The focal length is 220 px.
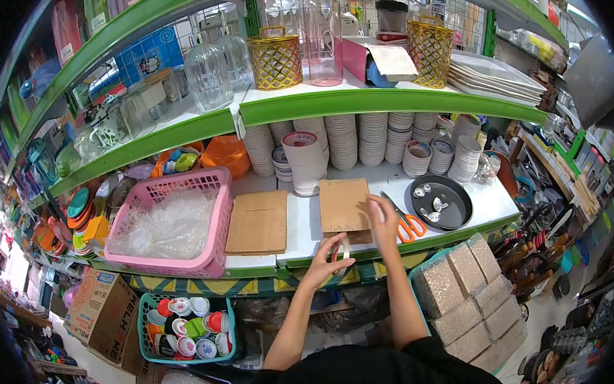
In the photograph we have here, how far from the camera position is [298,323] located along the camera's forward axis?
1.313ft

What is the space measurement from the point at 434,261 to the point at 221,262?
55.1 centimetres

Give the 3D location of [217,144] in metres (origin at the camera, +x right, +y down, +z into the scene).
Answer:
(-0.323, -0.171, 0.722)

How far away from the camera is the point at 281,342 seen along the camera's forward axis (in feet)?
1.23

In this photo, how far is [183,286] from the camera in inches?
28.09

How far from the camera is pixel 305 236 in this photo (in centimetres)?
57.4

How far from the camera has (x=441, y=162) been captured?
62.2cm

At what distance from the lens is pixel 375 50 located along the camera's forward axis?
0.30 metres

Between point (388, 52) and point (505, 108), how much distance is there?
1.084 feet

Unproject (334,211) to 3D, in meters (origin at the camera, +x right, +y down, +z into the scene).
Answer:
(0.068, 0.048, 0.523)

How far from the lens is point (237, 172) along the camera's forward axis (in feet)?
2.21

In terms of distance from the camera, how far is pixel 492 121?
1.90 metres

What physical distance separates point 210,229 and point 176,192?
301 mm

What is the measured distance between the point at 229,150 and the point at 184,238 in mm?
391

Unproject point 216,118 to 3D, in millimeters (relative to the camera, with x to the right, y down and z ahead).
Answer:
(-151, -122, 324)

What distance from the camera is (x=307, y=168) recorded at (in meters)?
0.60

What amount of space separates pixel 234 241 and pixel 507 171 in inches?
54.80

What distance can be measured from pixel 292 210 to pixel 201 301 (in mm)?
569
